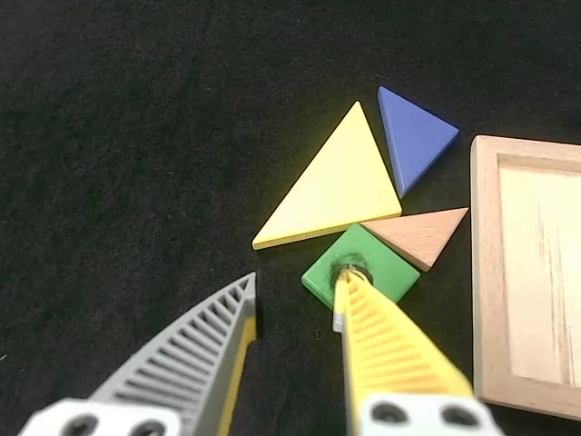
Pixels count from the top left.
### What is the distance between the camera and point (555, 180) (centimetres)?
approximately 19 cm

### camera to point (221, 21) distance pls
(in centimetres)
approximately 26 cm

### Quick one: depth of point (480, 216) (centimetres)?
approximately 18 cm

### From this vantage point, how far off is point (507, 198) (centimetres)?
approximately 19 cm

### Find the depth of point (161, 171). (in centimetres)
approximately 21 cm

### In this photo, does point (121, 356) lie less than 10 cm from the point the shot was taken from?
no

